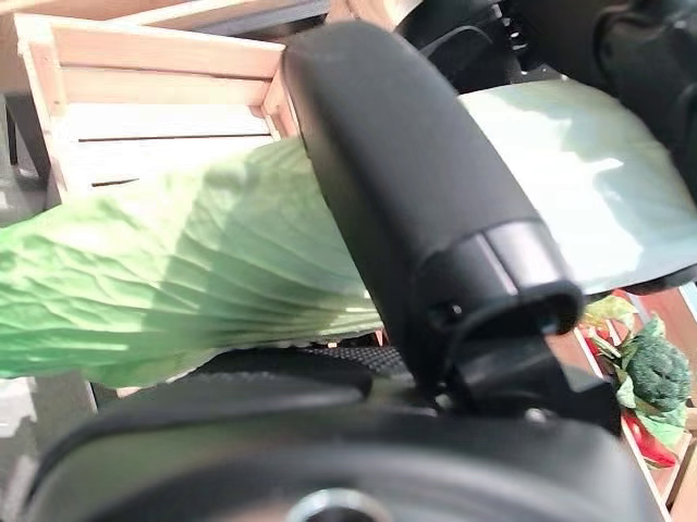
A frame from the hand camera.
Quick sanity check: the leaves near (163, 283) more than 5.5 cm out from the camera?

yes

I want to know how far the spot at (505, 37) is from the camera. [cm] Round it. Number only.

14

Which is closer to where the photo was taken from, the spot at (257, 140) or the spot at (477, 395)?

spot at (477, 395)

